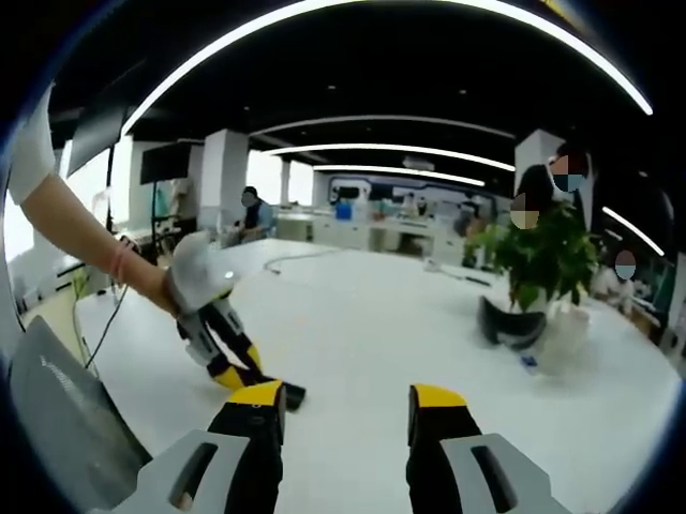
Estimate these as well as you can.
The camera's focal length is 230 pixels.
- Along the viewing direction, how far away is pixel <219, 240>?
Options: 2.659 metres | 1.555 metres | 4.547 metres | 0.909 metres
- 2.659 metres
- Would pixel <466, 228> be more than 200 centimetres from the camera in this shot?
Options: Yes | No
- Yes
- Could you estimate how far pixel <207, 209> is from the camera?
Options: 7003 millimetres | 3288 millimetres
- 3288 millimetres
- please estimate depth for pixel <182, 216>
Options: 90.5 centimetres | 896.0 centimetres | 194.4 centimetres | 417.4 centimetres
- 194.4 centimetres
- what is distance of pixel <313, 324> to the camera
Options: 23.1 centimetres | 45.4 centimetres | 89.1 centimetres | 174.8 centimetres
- 45.4 centimetres
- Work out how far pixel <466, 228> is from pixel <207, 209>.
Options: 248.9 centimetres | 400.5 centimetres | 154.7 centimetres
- 400.5 centimetres
